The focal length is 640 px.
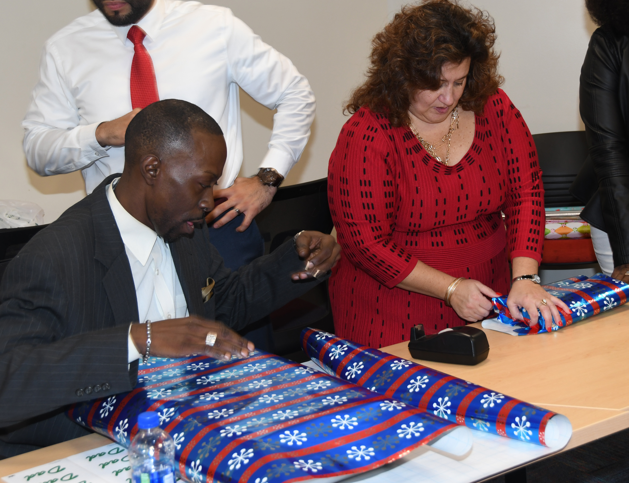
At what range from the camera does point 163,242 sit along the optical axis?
1631mm

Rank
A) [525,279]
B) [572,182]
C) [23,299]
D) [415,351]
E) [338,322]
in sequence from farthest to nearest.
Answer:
[572,182] > [338,322] > [525,279] > [415,351] > [23,299]

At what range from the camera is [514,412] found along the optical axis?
1.14 metres

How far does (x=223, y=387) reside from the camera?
1174 millimetres

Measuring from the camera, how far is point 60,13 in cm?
355

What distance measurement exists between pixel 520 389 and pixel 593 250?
2168 millimetres

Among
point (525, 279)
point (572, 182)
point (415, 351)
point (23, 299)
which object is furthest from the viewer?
point (572, 182)

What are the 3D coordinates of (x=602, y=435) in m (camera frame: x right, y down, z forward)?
(0.55, 0.37, 1.21)

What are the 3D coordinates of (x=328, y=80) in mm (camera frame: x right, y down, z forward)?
(98, -1134, 4504)

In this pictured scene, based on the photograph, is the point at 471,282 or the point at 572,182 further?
the point at 572,182

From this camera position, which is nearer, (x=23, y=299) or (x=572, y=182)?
(x=23, y=299)

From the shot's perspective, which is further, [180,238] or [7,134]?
[7,134]

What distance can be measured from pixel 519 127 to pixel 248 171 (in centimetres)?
234

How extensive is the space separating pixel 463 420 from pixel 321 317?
1437mm

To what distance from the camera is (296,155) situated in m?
2.36

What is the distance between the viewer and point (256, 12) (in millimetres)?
4133

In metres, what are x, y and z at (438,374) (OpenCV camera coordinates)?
(0.25, 0.27, 1.29)

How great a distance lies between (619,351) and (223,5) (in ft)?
11.2

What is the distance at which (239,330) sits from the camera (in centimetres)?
196

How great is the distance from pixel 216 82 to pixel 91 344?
1.30 m

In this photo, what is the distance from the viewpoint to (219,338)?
1169 mm

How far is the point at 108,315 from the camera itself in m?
1.41

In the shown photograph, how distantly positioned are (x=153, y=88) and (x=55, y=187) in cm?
185
